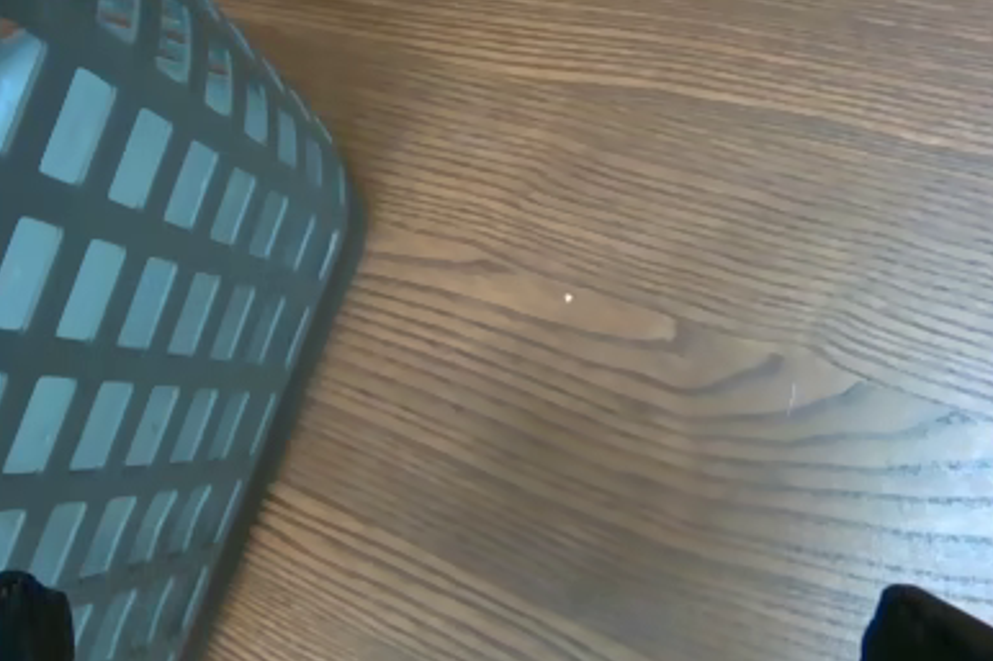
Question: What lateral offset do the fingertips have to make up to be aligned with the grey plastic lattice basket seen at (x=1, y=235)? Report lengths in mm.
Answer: Left 98 millimetres

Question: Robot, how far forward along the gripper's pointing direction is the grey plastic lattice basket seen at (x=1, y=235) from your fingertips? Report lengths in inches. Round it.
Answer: 4 inches

